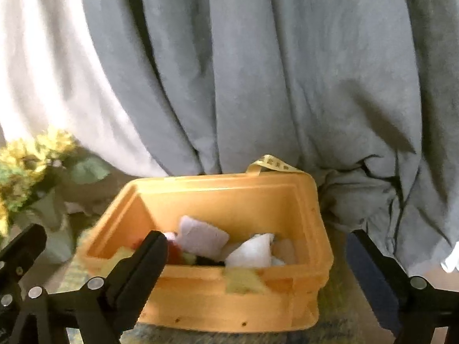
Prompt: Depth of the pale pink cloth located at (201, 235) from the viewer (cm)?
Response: 35.0 cm

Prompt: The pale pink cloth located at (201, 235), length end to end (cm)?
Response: 7.9 cm

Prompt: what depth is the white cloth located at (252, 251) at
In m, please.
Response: 0.322 m

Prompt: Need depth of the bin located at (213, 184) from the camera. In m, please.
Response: 0.369 m

